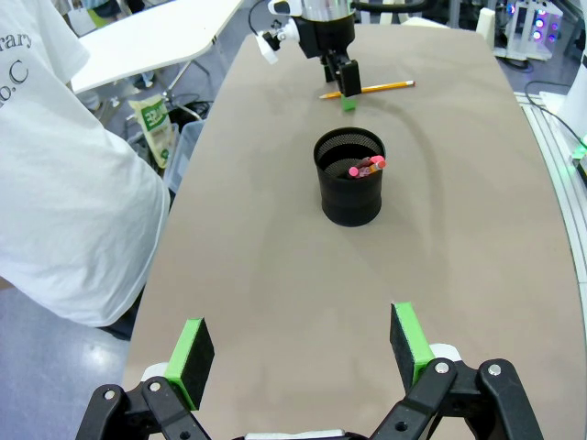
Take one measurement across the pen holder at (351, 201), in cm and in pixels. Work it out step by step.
True size ≈ 12.5 cm
Opposite edges: (349, 127), (349, 225)
Size in the image = 225 − 127 = 98 px
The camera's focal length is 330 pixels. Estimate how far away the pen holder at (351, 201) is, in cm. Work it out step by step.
Distance = focal length × true size ÷ size in the image = 330 × 12.5 ÷ 98 = 42.1 cm
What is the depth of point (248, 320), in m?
0.393
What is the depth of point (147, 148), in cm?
172.9
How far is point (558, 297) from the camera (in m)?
0.328
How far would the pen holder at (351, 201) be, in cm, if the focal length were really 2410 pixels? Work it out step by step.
Distance = focal length × true size ÷ size in the image = 2410 × 12.5 ÷ 98 = 307.4 cm
